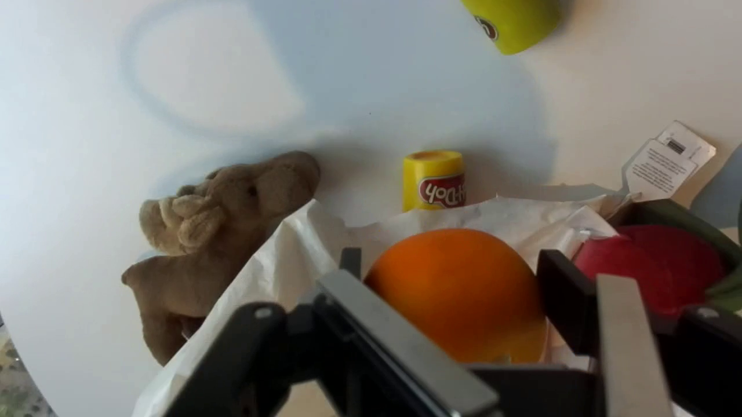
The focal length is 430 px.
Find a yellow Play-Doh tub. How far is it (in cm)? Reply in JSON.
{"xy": [435, 180], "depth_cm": 25.9}
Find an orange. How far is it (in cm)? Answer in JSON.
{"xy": [458, 289], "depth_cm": 13.6}
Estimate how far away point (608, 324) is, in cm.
10.3
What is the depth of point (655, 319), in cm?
11.5
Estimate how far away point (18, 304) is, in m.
0.383
